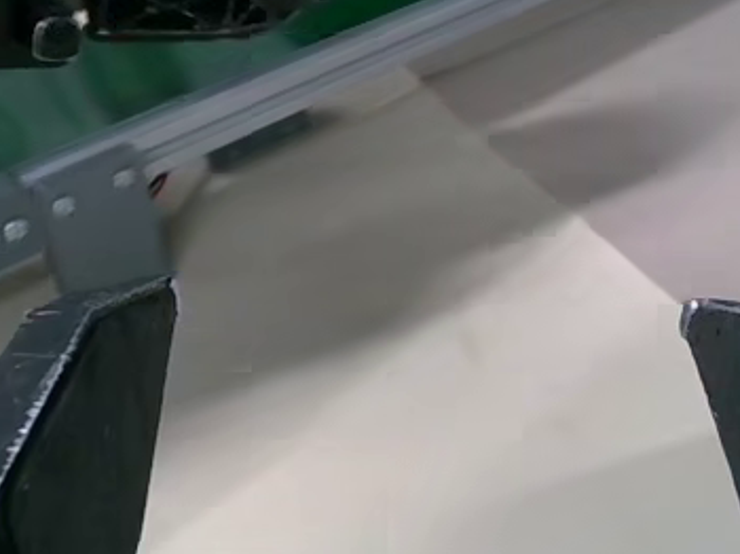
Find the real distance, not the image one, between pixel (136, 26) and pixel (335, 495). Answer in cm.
15.5

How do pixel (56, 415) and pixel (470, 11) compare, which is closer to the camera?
pixel (56, 415)

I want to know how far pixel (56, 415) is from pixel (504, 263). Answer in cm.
29.4

